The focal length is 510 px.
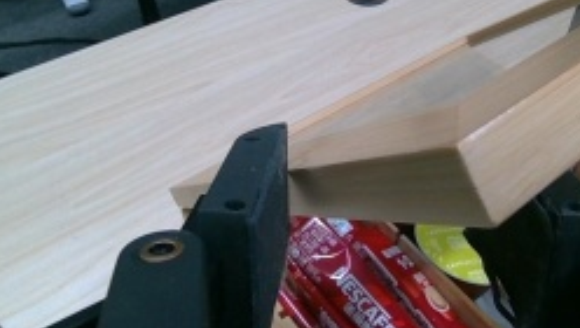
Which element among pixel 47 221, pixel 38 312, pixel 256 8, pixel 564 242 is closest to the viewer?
pixel 564 242

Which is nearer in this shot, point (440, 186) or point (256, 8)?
point (440, 186)

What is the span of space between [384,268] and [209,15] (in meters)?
0.374

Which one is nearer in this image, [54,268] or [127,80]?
[54,268]

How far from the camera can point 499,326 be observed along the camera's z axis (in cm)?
21.9

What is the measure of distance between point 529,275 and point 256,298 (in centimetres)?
4.2

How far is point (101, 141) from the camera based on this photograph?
41.1cm

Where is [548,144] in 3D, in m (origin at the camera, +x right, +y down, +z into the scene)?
(0.038, -0.003, 0.071)

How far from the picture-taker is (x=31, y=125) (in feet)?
1.404

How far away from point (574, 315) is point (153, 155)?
1.177 feet

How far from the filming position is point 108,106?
43.8cm

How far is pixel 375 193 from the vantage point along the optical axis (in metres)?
0.090

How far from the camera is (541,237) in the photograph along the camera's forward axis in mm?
71

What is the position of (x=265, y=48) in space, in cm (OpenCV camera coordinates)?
(-2.2, -11.0, 48.3)

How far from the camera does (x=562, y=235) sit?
0.066m

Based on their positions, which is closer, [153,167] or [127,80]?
[153,167]

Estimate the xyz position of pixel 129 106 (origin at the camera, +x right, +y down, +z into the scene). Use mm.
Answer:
(-132, -48, 437)

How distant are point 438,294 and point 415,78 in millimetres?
144

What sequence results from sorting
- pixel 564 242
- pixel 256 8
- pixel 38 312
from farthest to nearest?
pixel 256 8 → pixel 38 312 → pixel 564 242

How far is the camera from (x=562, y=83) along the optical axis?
7.2cm

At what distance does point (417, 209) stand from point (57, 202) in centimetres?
34.4

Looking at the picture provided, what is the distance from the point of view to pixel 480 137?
67mm

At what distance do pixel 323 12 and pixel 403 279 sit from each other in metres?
0.356
